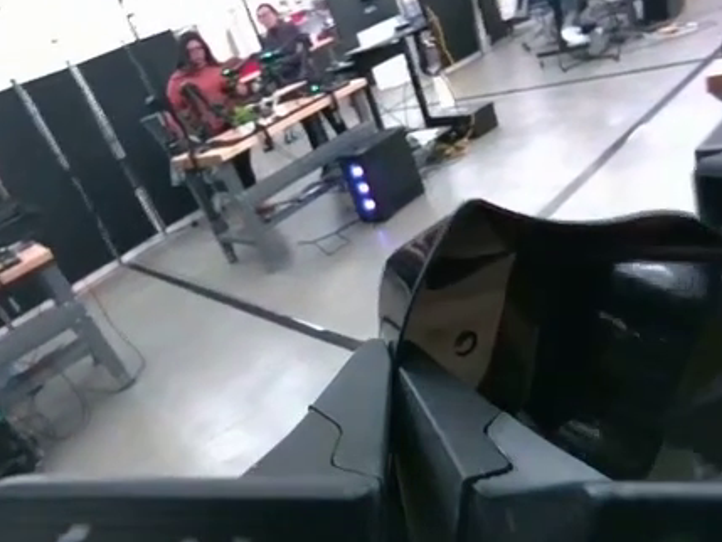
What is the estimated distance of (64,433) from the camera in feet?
8.616

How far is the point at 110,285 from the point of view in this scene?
4.448m

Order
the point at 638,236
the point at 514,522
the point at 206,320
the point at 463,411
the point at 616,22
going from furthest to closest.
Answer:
1. the point at 616,22
2. the point at 206,320
3. the point at 638,236
4. the point at 463,411
5. the point at 514,522

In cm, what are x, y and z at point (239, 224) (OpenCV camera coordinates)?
(-81.3, -30.9, 363.6)

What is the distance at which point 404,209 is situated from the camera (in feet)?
12.041

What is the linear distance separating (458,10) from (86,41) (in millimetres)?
3295

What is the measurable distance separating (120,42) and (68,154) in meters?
1.030

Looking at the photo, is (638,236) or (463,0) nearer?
(638,236)

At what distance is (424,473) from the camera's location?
78 millimetres

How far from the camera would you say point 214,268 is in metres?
3.924

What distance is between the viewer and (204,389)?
2552mm

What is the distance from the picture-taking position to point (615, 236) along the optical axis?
12.9 cm

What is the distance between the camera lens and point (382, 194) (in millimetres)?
3579

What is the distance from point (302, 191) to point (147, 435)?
201.8 cm

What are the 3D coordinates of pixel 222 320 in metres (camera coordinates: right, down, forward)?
(-0.802, 0.288, 3.144)

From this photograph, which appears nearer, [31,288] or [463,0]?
[31,288]

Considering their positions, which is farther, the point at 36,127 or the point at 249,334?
the point at 36,127

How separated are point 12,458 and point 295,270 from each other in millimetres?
1766

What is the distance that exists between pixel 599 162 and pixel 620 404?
3.471 m

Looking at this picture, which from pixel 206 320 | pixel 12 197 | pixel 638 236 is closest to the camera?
pixel 638 236

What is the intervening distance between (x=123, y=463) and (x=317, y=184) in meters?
2.252

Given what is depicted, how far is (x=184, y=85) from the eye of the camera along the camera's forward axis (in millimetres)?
3453

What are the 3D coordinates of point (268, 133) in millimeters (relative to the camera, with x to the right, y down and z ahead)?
(-553, -817, 3241)
